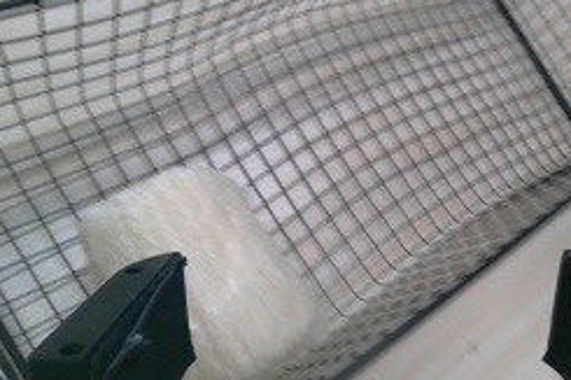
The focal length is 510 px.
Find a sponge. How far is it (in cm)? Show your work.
Position in the image: (257, 311)
Endpoints: (146, 180), (256, 378)
Apparent size = √((256 − 146)² + (378 − 180)²) = 227 px
Physical size ≈ 7.5 cm
Distance from the camera = focal length × physical size ÷ apparent size = 510 × 7.5 ÷ 227 = 16.9 cm
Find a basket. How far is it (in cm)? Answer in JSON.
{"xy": [416, 101], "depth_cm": 30.1}
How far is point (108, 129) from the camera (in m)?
0.224
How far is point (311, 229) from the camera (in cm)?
25.1
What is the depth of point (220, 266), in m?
0.164
